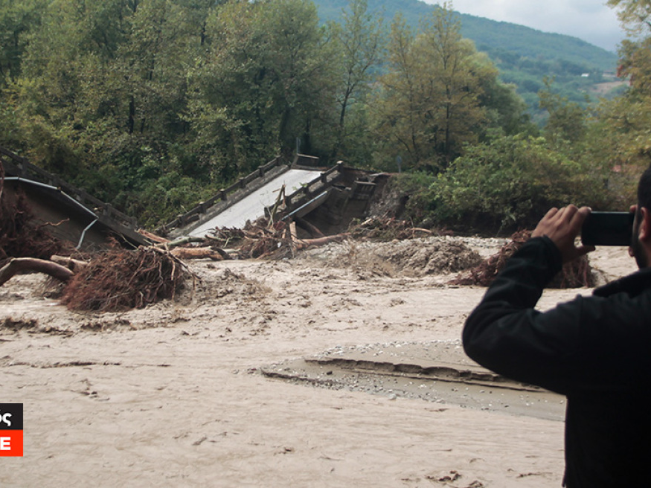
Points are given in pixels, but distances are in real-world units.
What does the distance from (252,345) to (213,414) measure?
284 cm

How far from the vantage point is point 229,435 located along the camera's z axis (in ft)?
14.2

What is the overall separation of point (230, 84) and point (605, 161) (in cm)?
1776

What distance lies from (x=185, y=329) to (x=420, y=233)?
46.7ft

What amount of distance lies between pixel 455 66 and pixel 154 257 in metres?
25.3

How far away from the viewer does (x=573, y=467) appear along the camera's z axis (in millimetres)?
1792

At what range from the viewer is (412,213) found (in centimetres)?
2465

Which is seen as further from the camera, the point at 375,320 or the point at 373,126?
the point at 373,126

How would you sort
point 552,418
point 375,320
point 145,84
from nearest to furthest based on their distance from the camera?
1. point 552,418
2. point 375,320
3. point 145,84

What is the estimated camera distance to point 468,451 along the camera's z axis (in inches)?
159

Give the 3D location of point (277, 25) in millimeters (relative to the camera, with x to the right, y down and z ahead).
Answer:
(-2366, -10897, 30464)

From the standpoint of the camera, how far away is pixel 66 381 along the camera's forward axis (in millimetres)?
5745

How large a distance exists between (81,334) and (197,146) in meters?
23.4

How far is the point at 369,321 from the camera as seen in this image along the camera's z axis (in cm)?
886

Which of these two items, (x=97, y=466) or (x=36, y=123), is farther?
(x=36, y=123)

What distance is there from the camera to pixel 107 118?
3180 centimetres

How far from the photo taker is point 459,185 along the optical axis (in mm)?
23938

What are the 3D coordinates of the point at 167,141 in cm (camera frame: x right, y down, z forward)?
(-830, -537, 3216)

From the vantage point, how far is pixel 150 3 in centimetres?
3290

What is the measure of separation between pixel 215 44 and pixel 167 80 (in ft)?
10.8

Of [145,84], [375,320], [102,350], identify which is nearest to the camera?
[102,350]

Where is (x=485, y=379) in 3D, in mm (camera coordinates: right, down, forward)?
(1540, 1299, 5831)

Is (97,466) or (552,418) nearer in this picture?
(97,466)
